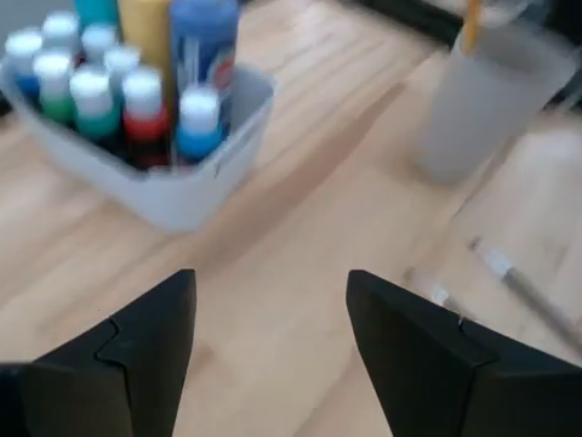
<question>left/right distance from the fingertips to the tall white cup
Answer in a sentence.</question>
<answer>The left/right displacement of the tall white cup relative to the tool tip is 174 mm right.</answer>
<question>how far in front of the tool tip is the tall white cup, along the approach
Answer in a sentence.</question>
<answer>The gripper's remaining advance to be level with the tall white cup is 195 mm.</answer>
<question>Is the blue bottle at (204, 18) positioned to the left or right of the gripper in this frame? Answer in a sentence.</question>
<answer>In the photo, the blue bottle at (204, 18) is found to the left of the gripper.</answer>
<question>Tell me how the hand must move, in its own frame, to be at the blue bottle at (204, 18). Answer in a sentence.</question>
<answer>Measured from the fingertips in the tool frame, the blue bottle at (204, 18) lies 34 mm left, 93 mm up and 192 mm forward.</answer>
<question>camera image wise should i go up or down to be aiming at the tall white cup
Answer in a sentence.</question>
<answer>To face the tall white cup head-on, the arm should shift in its camera frame up.</answer>
